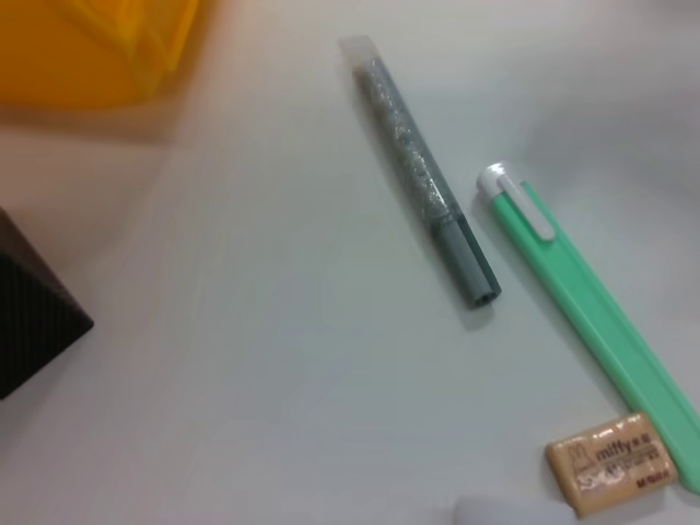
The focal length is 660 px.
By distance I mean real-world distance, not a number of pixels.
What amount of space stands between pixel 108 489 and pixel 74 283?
0.263 feet

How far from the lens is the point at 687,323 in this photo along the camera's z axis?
232mm

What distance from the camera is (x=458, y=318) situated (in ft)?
0.787

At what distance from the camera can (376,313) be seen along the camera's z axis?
244 mm

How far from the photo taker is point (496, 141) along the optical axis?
0.270m

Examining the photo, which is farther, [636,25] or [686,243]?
[636,25]

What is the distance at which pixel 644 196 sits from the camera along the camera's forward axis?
0.255 metres

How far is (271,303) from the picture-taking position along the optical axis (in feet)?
0.817

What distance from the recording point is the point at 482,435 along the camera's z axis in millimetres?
222

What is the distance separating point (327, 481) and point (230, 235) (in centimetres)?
10.1

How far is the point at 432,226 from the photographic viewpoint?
0.806 feet

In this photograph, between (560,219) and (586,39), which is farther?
(586,39)

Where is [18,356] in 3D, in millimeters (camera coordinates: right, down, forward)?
(-111, 31, 230)

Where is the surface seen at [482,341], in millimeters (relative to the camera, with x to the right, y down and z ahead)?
(49, 27, 236)

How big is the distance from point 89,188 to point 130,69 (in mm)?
59

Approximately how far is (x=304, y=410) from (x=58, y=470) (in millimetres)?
86

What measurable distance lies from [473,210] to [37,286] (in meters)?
0.156

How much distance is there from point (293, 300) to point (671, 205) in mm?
146

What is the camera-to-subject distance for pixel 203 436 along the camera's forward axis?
0.230m

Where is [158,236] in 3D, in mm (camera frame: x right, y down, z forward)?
(-73, -11, 265)

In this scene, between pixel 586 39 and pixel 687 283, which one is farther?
pixel 586 39
